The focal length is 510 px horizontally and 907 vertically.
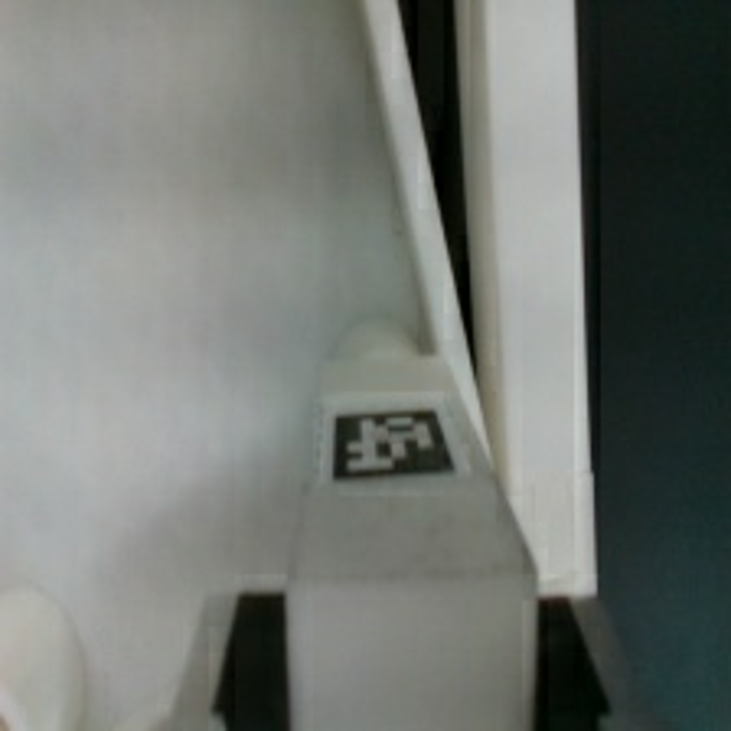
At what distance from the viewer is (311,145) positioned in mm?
142

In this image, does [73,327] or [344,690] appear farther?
[73,327]

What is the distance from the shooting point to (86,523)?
0.153 meters

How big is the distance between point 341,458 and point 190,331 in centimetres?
8.3

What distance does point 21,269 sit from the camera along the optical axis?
14.2 centimetres

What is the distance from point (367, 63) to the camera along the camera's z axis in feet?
0.460

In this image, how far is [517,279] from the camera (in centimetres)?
12.4

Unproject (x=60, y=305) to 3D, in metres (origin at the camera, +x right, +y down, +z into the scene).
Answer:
(-0.086, -0.009, 0.144)

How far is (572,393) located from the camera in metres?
0.128

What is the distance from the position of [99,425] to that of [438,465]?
11.4 centimetres

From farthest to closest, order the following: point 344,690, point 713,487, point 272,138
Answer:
point 713,487
point 272,138
point 344,690

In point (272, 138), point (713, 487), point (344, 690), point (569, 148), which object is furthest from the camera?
point (713, 487)

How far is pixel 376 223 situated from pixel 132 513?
8.7cm

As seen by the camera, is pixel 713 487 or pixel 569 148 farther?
pixel 713 487

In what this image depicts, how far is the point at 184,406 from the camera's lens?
0.491ft

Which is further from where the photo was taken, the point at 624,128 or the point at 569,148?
the point at 624,128

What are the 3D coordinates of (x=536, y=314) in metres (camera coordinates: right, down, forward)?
(0.040, -0.006, 0.126)

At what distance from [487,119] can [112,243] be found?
0.334 ft

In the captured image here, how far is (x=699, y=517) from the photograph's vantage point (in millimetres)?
163

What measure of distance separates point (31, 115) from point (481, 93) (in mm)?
117

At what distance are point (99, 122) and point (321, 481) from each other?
102 millimetres

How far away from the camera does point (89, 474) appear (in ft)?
0.495

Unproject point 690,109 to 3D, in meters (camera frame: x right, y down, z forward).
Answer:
(0.091, -0.040, 0.148)
